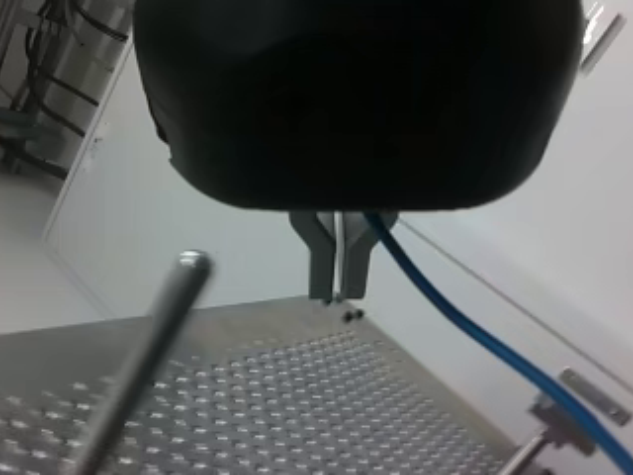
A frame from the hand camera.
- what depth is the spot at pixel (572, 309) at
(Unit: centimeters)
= 120.2
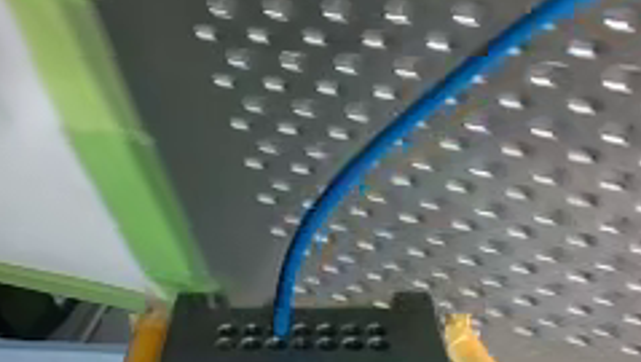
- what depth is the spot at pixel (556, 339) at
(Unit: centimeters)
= 32.8
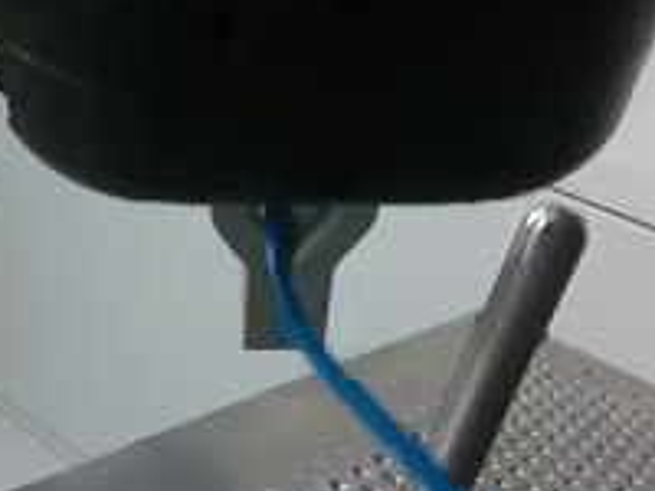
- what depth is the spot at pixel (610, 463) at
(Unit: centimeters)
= 50.9
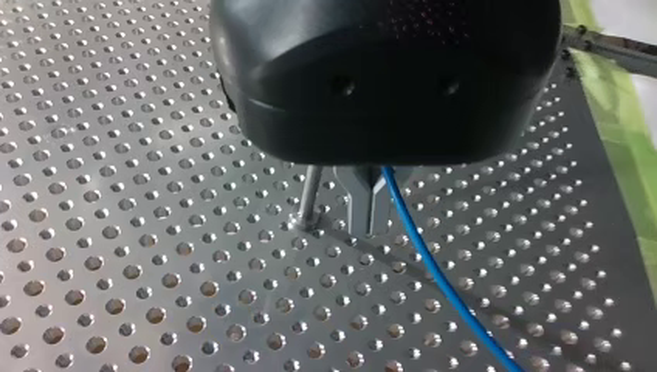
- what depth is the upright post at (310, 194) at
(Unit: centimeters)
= 26.4
